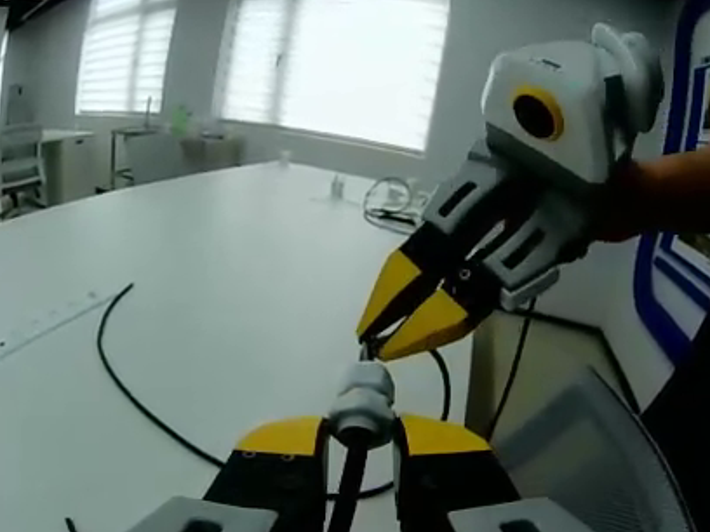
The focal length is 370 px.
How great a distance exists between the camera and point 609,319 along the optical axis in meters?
2.10

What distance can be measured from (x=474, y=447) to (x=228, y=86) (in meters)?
3.14

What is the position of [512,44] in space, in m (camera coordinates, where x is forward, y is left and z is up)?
(1.831, -0.980, 1.373)

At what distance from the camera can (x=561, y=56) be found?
0.407 ft

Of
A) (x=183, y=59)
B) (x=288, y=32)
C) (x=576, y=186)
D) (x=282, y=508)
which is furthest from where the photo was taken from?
(x=183, y=59)

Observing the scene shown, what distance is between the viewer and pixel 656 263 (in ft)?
5.29

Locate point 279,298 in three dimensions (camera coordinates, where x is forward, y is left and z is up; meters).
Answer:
(0.642, 0.134, -0.057)

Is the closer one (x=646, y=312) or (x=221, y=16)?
(x=646, y=312)

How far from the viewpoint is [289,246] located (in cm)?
88.6

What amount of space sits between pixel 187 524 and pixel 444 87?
2.42m

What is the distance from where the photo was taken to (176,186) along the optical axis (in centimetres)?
124.6

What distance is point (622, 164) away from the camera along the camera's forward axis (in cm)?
14.1

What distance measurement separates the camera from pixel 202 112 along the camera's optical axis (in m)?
2.71

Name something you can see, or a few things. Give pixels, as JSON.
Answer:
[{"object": "power strip", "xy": [37, 329]}, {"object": "cable gland", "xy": [362, 399]}]

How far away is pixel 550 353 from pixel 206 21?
3662 millimetres

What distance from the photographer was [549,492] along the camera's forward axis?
0.846 feet

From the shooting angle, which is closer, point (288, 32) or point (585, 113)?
point (585, 113)

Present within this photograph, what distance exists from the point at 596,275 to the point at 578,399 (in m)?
2.33
